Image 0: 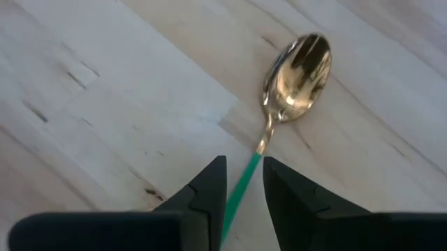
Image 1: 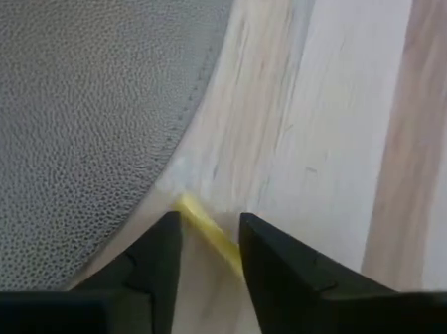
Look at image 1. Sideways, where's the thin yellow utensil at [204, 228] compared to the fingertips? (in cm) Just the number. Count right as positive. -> -0.2
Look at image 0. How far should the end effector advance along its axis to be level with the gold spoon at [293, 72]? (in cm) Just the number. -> 3.8
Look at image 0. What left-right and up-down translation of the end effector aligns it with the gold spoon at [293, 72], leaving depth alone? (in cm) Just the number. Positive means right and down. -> 3.0, -3.9
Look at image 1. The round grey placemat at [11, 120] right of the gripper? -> No
